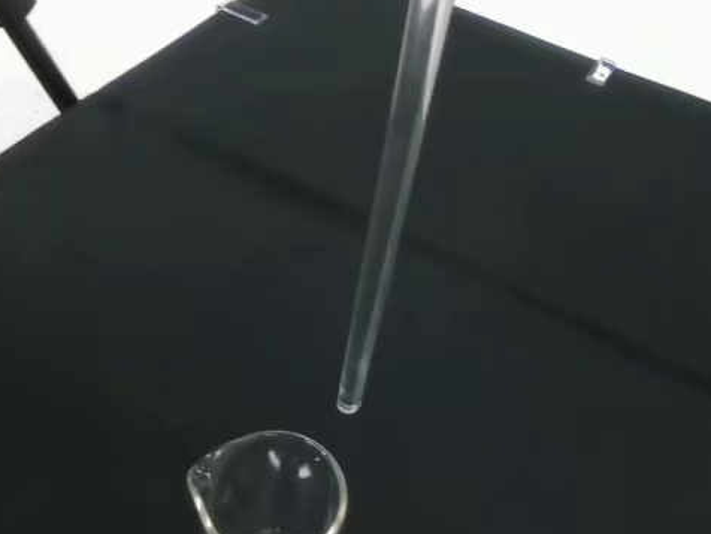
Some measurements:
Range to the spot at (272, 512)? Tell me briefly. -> In camera coordinates, the spot at (272, 512) has a depth of 0.485 meters.
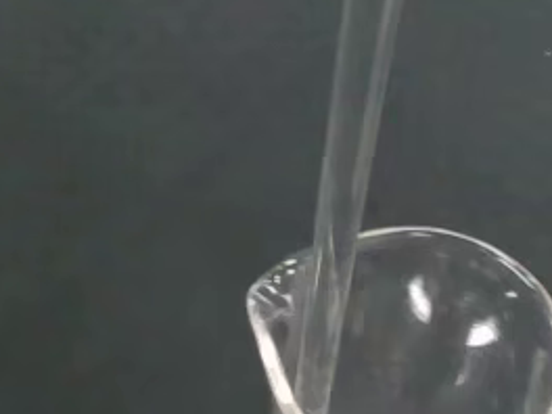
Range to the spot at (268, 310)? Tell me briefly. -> In camera coordinates, the spot at (268, 310) has a depth of 0.294 meters.
